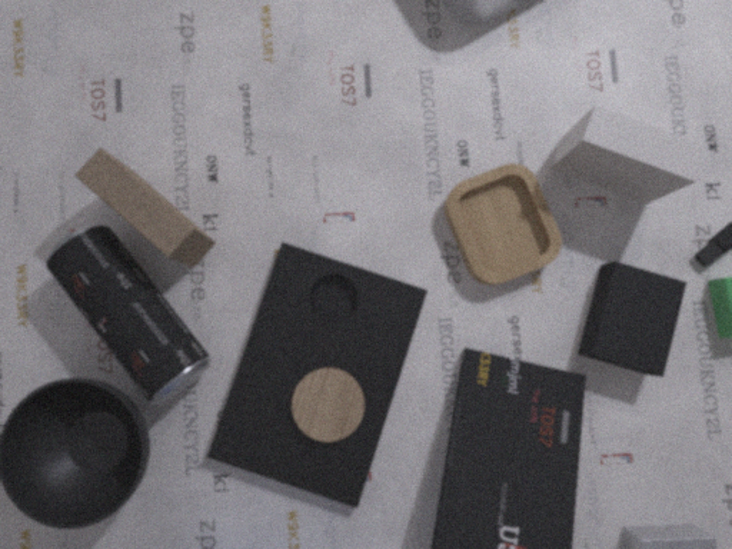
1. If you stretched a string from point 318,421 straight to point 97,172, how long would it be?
24 cm
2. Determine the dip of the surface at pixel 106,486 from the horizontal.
43°
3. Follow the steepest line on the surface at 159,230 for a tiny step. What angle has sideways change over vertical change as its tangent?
90°
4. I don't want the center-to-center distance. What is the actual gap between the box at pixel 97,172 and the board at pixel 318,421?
5 cm
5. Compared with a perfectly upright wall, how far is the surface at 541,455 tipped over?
73°
